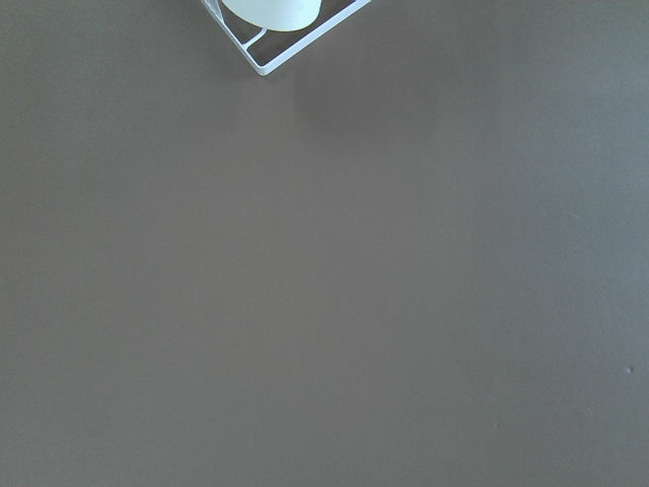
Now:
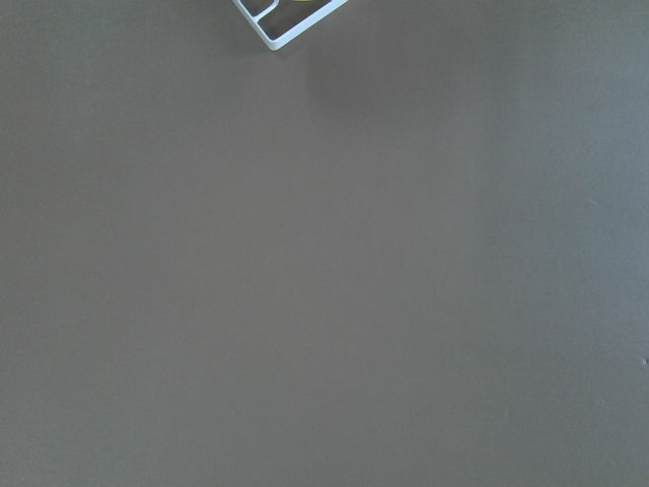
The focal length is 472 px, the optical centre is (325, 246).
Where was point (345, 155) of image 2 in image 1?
[333, 175]
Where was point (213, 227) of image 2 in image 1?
[206, 247]
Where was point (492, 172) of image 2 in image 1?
[475, 189]
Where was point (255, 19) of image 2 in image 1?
[244, 47]
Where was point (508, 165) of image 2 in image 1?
[491, 182]
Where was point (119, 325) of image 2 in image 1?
[115, 343]
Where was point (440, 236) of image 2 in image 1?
[426, 252]
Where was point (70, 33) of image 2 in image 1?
[66, 63]
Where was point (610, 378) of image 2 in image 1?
[596, 388]
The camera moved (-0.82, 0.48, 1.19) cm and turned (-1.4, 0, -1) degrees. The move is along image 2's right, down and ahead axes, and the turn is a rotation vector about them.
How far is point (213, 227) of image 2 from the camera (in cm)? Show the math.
Match in image 1: (206, 247)
Lens distortion: small
Corrected for the turn = (206, 247) rotated by (1.4, 0, 1) degrees = (206, 233)
Shift in x = 206 - 213 = -7 px, too small to triangulate
Depth by eye ≈ 37.4 cm
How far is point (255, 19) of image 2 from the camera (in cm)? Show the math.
Match in image 1: (244, 47)
Lens distortion: small
Corrected for the turn = (244, 47) rotated by (1.4, 0, 1) degrees = (247, 32)
Shift in y = 32 - 19 = 13 px
Pixels from centre = 32 - 246 = -214 px
Depth = (focal length × move down - pixels from centre × move ahead) / shift = (472 × 0.48 - (-214) × 1.19) / 13 = (226.56 - (-254.66)) / 13 = 481.22 / 13 = 37.0 cm
